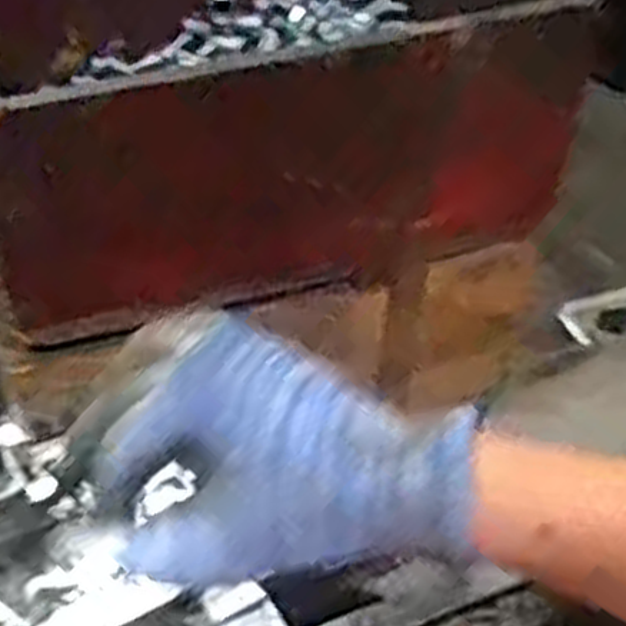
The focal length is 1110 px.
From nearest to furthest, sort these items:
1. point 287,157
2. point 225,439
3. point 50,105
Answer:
point 225,439, point 50,105, point 287,157

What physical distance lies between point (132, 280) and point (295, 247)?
11.3 centimetres

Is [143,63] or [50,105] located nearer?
[50,105]

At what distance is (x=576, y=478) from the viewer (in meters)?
0.377

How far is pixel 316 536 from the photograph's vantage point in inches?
13.57

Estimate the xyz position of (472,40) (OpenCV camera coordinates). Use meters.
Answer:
(0.082, -0.143, 0.632)

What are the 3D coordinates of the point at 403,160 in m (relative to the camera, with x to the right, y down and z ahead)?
(0.050, -0.086, 0.666)

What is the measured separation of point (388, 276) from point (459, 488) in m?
0.367

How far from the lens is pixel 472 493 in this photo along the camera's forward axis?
0.359 m

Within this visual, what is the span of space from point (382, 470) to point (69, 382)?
342 millimetres

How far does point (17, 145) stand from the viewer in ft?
1.866

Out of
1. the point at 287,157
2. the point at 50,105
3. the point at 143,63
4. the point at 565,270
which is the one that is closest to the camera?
the point at 50,105

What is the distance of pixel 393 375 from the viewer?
0.759 meters

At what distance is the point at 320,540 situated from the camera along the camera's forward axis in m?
0.344

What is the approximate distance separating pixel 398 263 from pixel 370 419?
354mm

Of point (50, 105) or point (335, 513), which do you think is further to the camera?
point (50, 105)

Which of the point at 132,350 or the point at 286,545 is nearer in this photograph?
the point at 286,545

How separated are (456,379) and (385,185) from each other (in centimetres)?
25.5

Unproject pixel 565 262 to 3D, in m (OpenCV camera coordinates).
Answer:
(0.208, -0.040, 0.981)

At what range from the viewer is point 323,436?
354mm

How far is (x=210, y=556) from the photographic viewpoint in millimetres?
344

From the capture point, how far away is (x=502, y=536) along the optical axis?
0.357 m

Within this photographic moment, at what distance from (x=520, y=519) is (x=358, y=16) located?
0.517 metres
